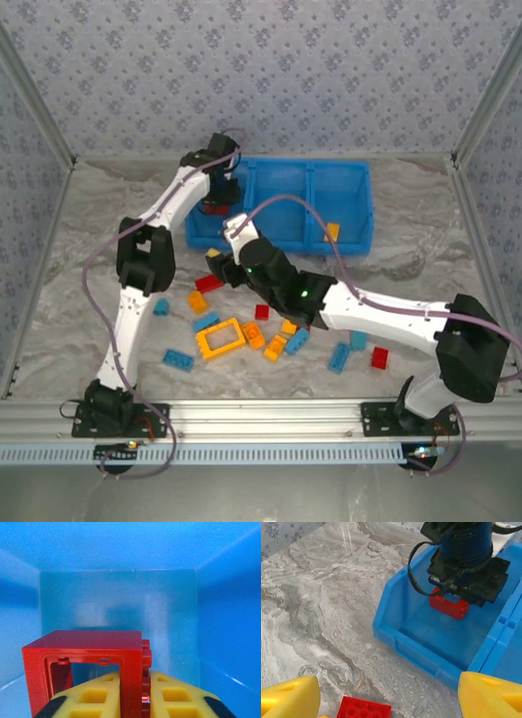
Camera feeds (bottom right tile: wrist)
> Robot, how far forward along the approach axis is the red brick seen at (364,714) from your fingertips, in centimeters? Just the number.
12.1
> What would it take, sideways and vertically, for the arm to point at the red brick seen at (364,714), in centimeters?
left: 2.8, down: 17.7
